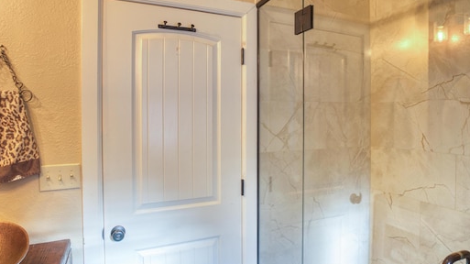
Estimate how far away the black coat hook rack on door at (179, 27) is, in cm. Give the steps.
Endpoints: (157, 24), (196, 28)
Real size: about 20.1 cm
Apparent size = sqrt((196 - 157)^2 + (28 - 24)^2) = 39 px
Focal length: about 310 px
Depth = focal length * real size / apparent size = 310 * 20.1 / 39 = 159.8 cm
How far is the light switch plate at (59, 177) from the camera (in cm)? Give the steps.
Endpoints: (39, 179), (80, 176)
Real size: about 19.1 cm
Apparent size = sqrt((80 - 39)^2 + (179 - 176)^2) = 41 px
Depth = focal length * real size / apparent size = 310 * 19.1 / 41 = 144.4 cm
